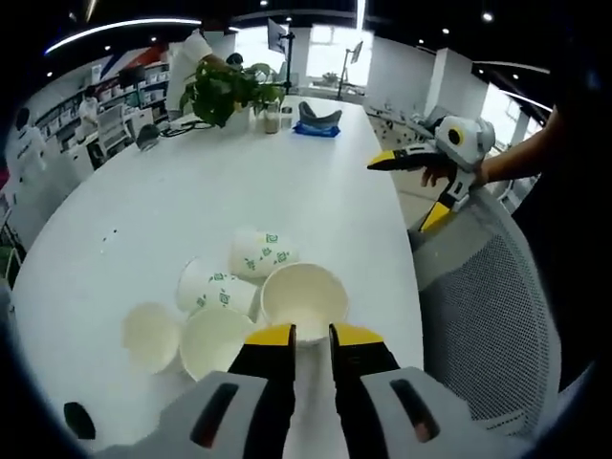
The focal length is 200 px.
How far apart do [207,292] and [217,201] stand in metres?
0.259

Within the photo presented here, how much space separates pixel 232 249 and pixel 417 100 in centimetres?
532.7

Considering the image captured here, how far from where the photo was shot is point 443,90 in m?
2.998

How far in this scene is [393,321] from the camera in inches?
9.65

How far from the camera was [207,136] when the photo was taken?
687mm

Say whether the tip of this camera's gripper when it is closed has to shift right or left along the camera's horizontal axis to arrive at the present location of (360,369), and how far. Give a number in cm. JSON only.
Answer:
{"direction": "right", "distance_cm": 2.3}

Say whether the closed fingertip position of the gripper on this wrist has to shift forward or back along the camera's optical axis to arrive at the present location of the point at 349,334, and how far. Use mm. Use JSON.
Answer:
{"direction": "back", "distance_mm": 28}

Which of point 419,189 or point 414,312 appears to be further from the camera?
point 419,189

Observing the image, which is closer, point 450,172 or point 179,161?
point 450,172

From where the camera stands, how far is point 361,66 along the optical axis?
11.558ft

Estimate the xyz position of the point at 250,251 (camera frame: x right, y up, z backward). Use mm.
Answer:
(-72, -27, -233)

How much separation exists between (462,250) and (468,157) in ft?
0.500

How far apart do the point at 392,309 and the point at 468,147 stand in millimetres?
256

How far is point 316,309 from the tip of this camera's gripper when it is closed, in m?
0.068

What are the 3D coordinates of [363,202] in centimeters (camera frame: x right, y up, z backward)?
(11.8, 6.1, -43.7)

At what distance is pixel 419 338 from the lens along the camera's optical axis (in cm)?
22.5

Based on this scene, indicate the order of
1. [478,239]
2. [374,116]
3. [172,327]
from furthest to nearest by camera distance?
1. [374,116]
2. [478,239]
3. [172,327]

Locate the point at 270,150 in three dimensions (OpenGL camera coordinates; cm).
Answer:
(-12.6, 24.6, -59.2)

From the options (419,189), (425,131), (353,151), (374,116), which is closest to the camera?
(353,151)

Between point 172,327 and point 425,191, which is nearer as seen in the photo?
point 172,327

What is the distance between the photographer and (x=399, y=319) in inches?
9.71

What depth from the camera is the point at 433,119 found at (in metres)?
2.547

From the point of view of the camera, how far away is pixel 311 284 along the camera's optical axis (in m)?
0.191

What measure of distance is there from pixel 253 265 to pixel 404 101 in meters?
5.164

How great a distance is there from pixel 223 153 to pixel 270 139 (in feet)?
0.619

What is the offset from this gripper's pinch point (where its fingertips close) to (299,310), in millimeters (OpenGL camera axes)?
(-8, -28, -63)

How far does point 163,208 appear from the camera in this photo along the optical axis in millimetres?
361
